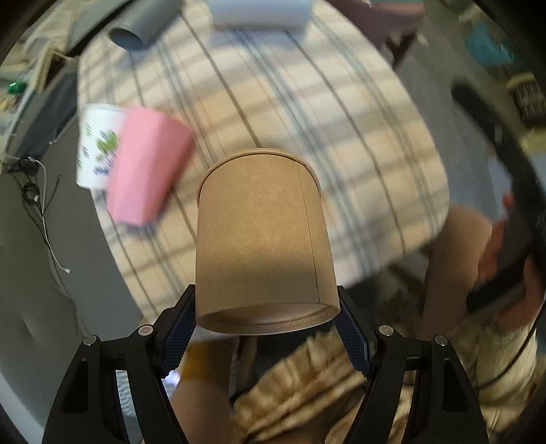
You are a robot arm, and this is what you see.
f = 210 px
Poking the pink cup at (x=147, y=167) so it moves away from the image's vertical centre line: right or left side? right
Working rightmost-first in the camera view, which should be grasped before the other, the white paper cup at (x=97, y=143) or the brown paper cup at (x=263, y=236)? the brown paper cup
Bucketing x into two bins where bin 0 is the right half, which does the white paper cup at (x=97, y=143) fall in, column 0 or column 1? column 1
